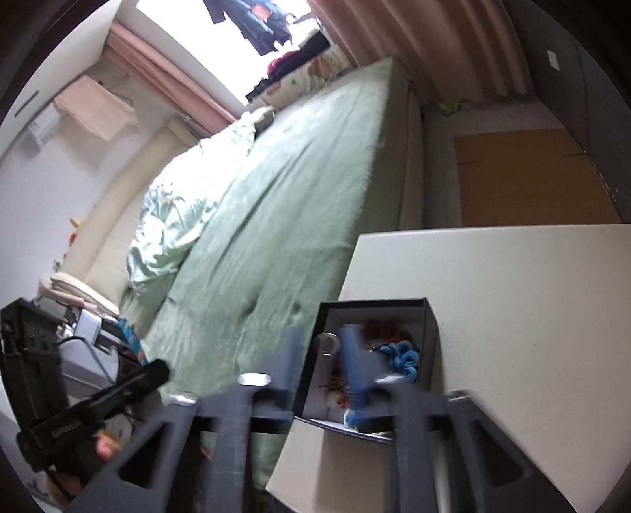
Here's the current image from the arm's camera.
> Compute the depth of the white table at (512, 316) in camera coordinates.
[A] 0.16 m
[B] 0.30 m
A
> Compute the depth of the spot at pixel (141, 133) in camera coordinates.
[A] 0.87 m
[B] 1.58 m
B
> Compute the depth of the black open box at (429, 335) in camera coordinates.
[A] 0.31 m
[B] 0.17 m
B
